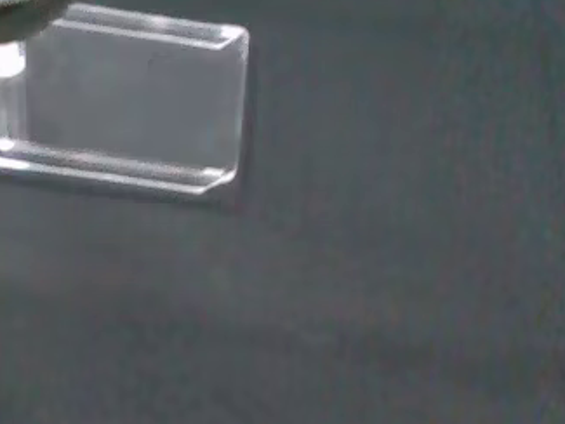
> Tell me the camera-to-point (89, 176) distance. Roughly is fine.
about 418 mm
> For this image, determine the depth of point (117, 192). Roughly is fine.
about 415 mm
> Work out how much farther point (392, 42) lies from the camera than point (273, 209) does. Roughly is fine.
about 85 mm
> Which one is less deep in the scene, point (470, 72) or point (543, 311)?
point (543, 311)
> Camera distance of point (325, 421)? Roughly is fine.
about 359 mm
